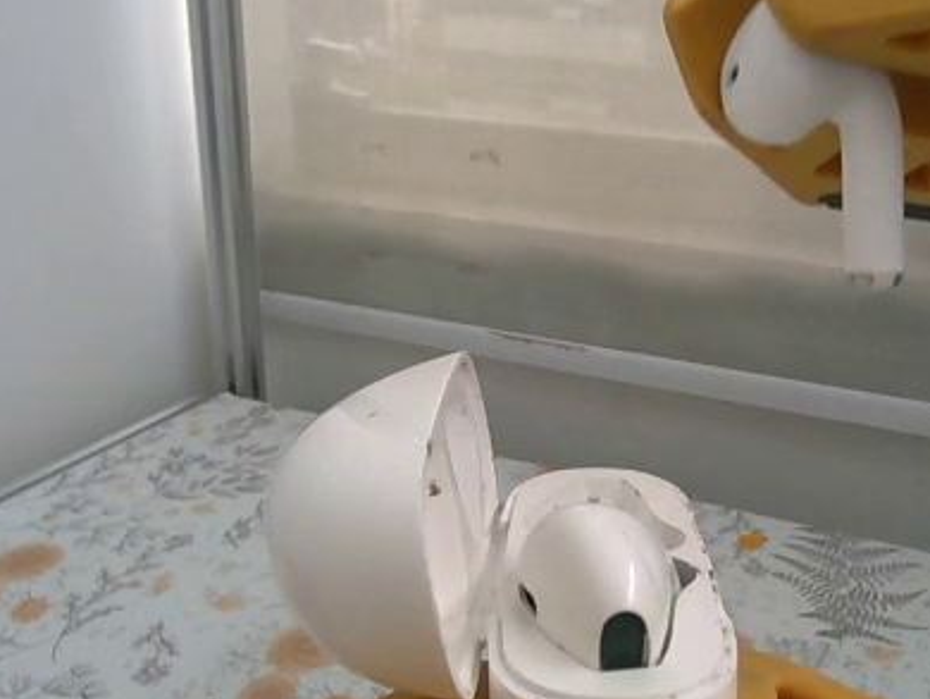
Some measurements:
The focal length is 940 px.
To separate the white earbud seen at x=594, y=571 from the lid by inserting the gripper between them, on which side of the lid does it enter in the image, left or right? Right.
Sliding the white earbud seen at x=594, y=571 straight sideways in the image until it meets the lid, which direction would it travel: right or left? Left.
